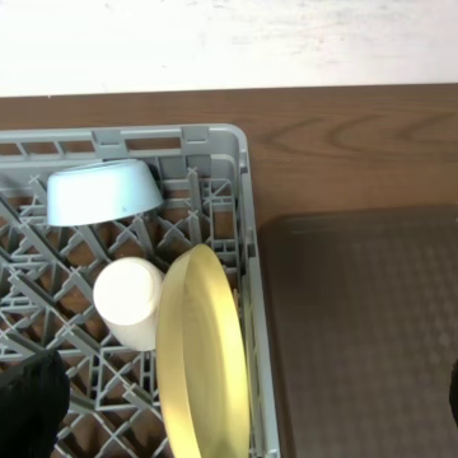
How far apart sideways are the gripper tips and the yellow plate at (199, 342), and in what direction (cm)? Answer: left by 4.2
Determine the axial distance between the fingertips and the yellow plate at (199, 342). Measure in cm. Answer: 17.2
